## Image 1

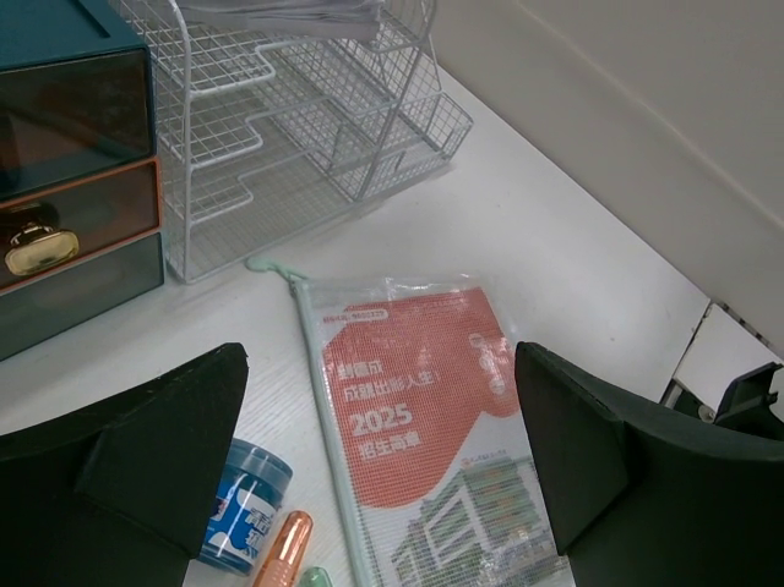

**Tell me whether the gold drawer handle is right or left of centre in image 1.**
Left

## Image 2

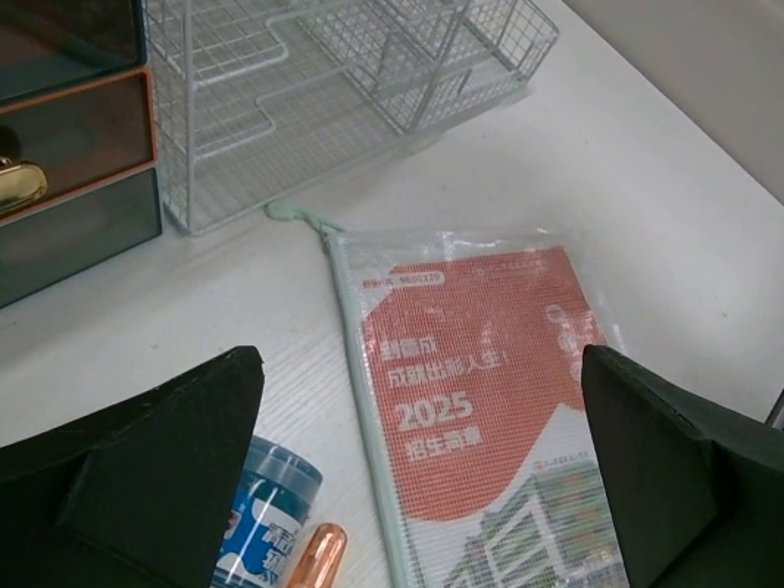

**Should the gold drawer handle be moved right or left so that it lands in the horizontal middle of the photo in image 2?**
Right

